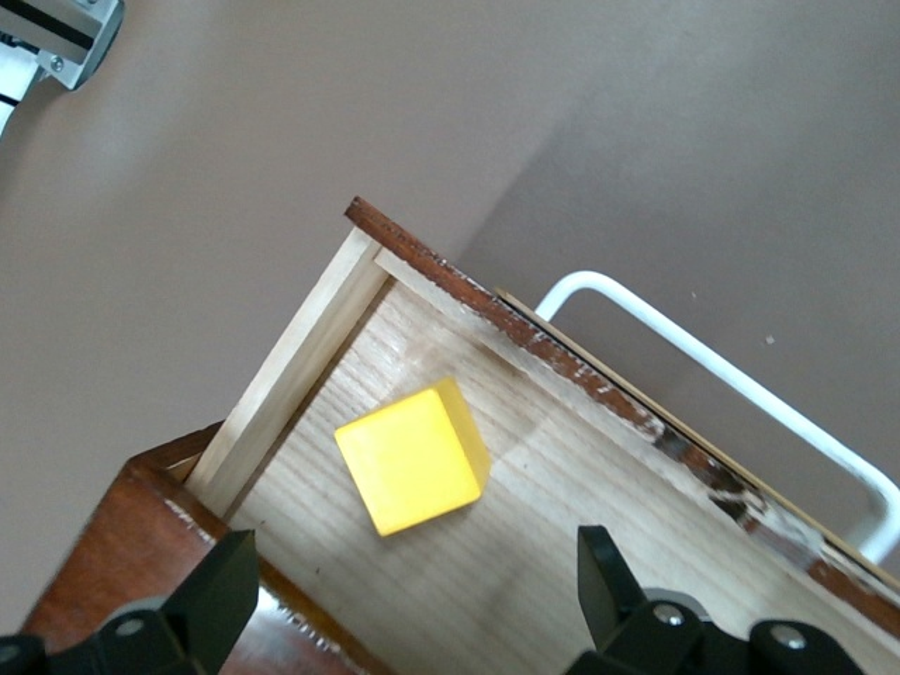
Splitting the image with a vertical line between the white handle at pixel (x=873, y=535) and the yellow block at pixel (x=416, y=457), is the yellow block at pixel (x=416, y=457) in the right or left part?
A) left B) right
A)
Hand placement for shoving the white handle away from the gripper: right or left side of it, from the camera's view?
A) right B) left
B)
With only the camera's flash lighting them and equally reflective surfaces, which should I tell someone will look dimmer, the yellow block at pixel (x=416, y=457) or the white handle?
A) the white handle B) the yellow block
A)
